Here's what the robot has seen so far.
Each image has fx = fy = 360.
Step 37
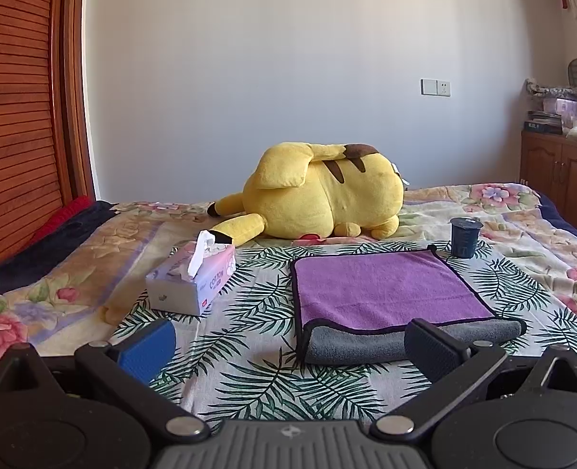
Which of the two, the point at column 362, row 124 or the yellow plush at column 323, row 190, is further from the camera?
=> the point at column 362, row 124
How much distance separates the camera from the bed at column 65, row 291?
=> around 53.3 centimeters
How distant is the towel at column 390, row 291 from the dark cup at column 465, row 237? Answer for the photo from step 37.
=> around 22.4 centimeters
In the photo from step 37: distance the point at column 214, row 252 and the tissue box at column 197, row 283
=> around 10.6 centimeters
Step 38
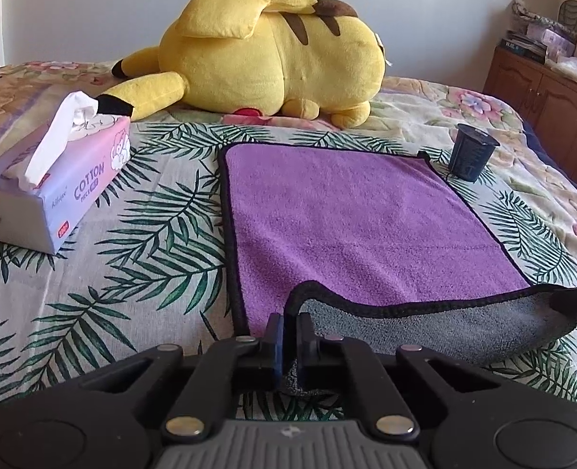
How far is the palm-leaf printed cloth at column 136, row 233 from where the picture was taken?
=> around 26.2 centimeters
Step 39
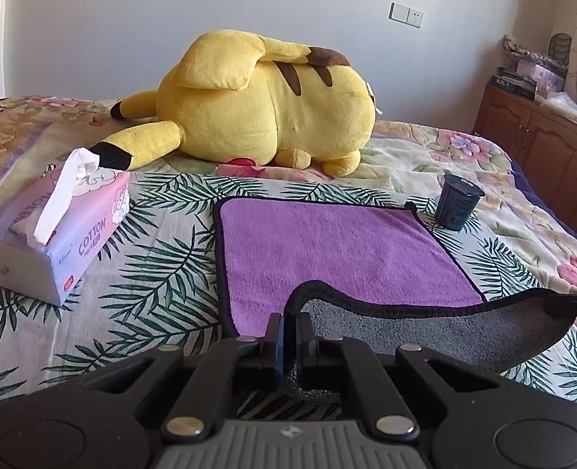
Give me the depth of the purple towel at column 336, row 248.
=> around 38.0 centimeters
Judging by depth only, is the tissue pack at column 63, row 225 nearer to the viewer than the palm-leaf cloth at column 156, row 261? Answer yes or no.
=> yes
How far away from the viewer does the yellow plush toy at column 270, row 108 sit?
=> around 54.9 centimeters
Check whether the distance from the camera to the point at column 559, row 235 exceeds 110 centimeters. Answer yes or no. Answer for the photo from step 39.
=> no
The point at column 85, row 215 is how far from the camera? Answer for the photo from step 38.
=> around 26.9 centimeters
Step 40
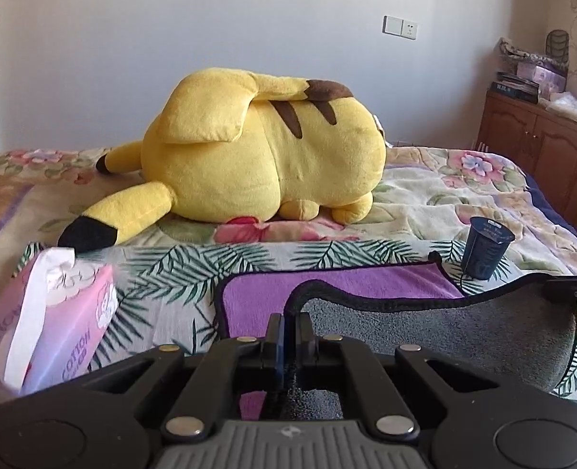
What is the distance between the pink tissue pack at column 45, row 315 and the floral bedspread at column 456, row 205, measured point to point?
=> around 69.5 centimeters
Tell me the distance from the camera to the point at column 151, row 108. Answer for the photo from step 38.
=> around 44.5 centimeters
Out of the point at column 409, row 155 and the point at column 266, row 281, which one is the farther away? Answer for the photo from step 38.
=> the point at column 409, row 155
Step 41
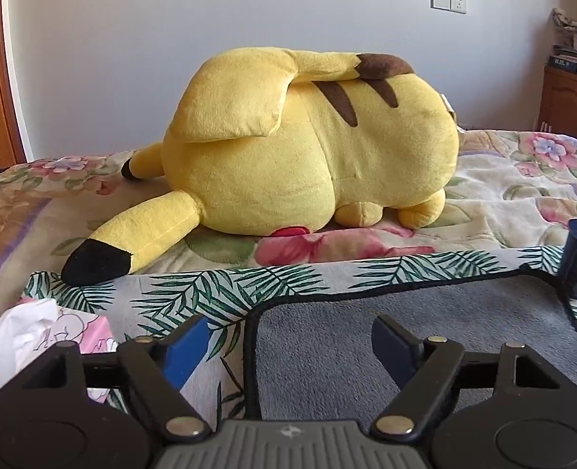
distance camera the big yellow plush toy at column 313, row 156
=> around 39.4 centimeters
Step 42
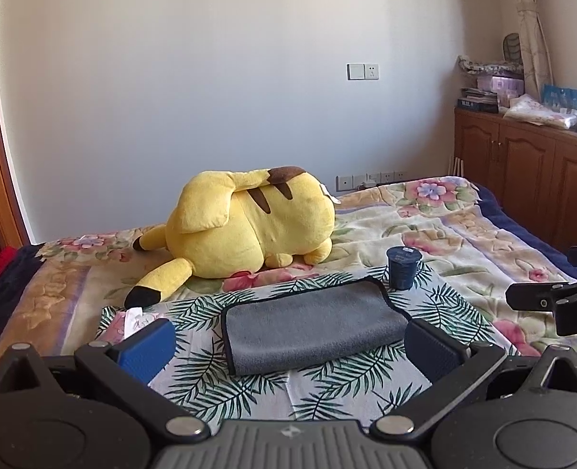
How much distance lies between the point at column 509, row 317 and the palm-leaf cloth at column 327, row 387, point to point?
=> around 38.0 centimeters
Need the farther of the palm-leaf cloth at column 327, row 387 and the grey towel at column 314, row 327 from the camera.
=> the grey towel
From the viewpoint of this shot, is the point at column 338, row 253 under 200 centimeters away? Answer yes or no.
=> yes
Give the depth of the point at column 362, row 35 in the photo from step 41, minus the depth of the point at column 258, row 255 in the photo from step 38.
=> 96.0 centimeters
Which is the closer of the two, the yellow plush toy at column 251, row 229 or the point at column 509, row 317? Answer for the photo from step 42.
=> the point at column 509, row 317
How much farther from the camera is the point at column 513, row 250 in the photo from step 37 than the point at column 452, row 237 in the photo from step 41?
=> 26.5 centimeters
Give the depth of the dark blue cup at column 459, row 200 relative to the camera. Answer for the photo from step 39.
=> around 45.9 centimeters
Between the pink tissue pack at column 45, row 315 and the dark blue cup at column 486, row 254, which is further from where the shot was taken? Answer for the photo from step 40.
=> the dark blue cup
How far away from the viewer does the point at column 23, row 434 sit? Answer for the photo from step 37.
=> around 4.6 centimeters
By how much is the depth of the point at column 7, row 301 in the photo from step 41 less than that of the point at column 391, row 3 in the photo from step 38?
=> 101.9 centimeters
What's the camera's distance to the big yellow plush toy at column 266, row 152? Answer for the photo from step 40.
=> around 49.6 centimeters
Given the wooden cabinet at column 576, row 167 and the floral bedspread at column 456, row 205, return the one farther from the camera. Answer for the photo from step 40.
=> the wooden cabinet
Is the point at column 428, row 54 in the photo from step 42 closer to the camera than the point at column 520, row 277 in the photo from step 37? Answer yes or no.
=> no
